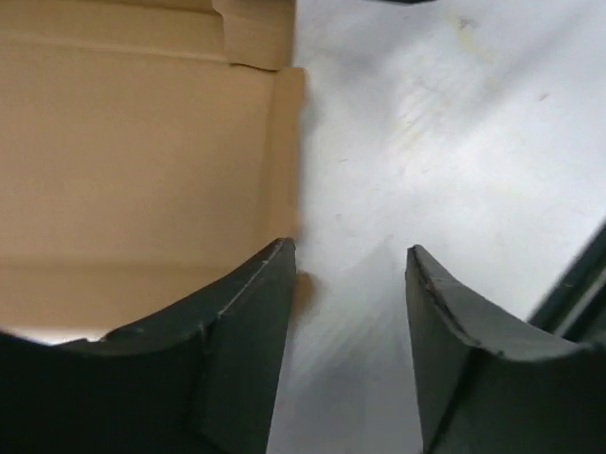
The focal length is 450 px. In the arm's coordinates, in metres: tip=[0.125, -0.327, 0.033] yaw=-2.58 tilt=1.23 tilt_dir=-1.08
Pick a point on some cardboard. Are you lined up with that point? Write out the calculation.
Cardboard: at (138, 150)
Spot straight below the gripper: (340, 263)
Gap right in the image: about -0.076 m
Gap up in the image: about 0.038 m
Image right, in the arm's axes = (cos(yaw), sin(yaw)) = (cos(-2.58), sin(-2.58)) = (-0.846, -0.533)
Image up, in the arm's axes = (-sin(yaw), cos(yaw)) = (0.533, -0.846)
Move = gap right * image right + gap up * image up = -0.076 * (-0.846, -0.533) + 0.038 * (0.533, -0.846) = (0.085, 0.008) m
New position = tip + move = (0.125, -0.327) + (0.085, 0.008) = (0.210, -0.319) m
Length of the move = sqrt(0.085^2 + 0.008^2) = 0.085 m
Lined up (within 0.02 m)? 0.085 >= 0.02, so no
